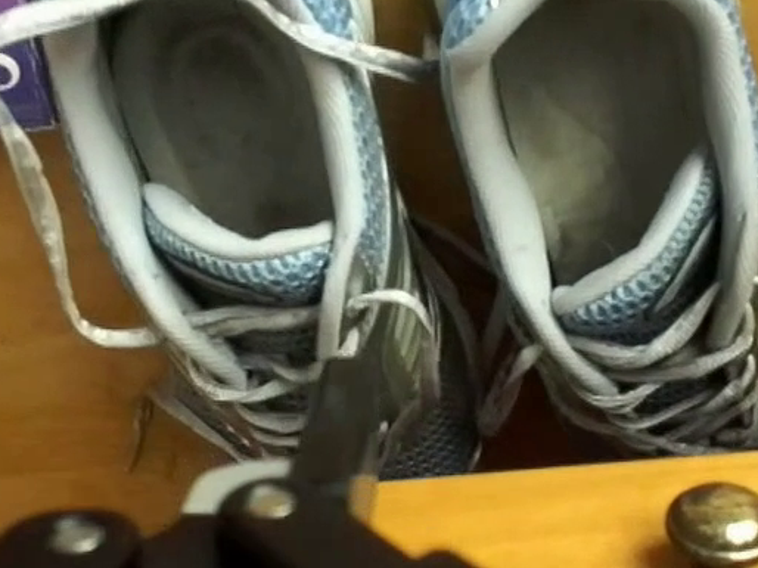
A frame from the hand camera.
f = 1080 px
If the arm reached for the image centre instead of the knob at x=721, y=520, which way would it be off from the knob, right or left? left
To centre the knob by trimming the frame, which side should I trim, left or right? left
